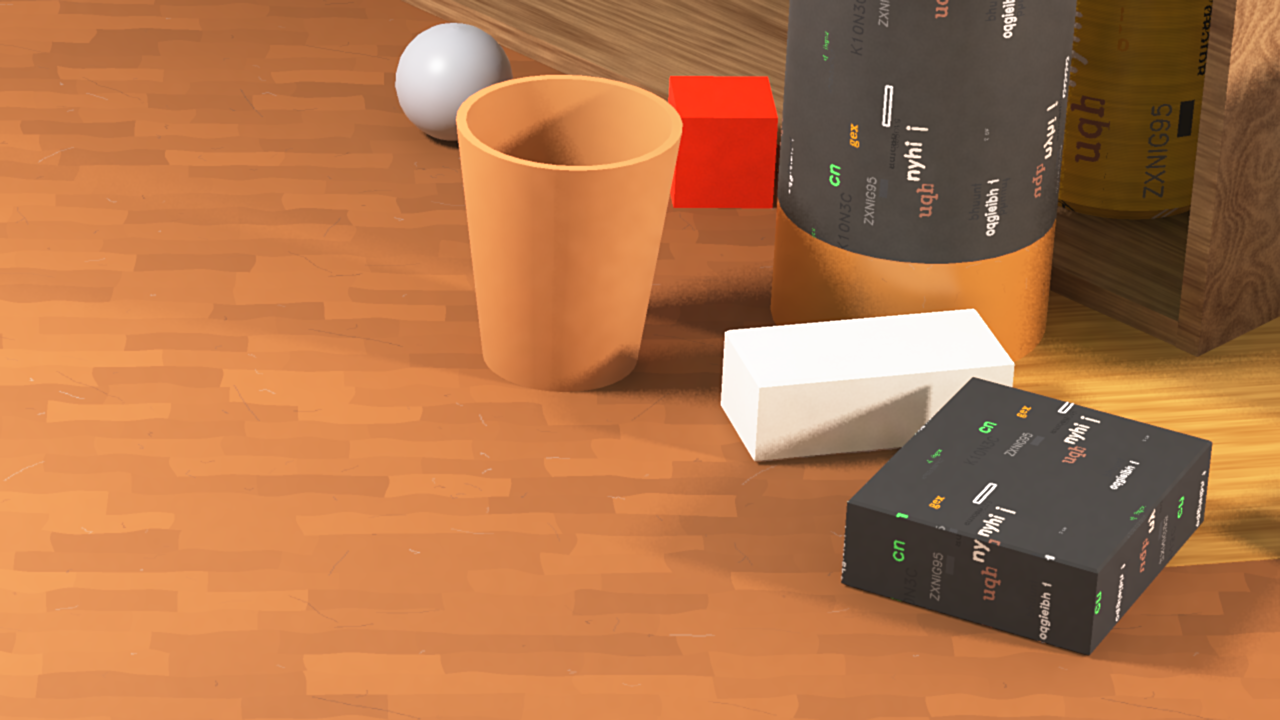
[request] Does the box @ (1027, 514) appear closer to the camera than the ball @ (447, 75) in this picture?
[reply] Yes
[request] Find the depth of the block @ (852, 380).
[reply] 1.41 m
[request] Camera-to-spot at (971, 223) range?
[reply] 1.45 m
